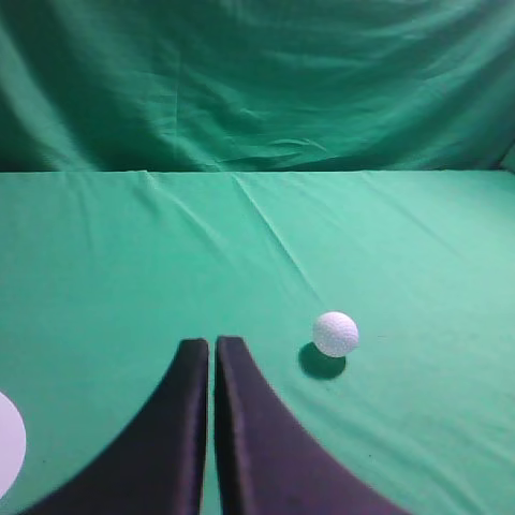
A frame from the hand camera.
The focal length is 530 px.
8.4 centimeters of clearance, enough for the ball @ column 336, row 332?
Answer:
yes
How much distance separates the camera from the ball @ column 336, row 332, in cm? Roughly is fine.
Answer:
The ball @ column 336, row 332 sits about 46 centimeters away.
